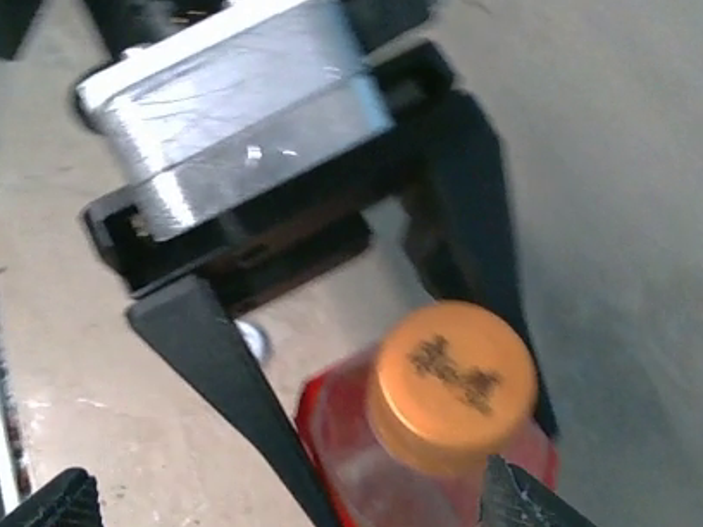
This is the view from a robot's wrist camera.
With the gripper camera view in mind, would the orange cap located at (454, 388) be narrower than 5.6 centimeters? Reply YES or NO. YES
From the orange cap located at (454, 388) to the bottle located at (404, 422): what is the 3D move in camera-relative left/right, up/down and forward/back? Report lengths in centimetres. left: 1.0 centimeters / down: 0.6 centimeters / back: 0.2 centimeters
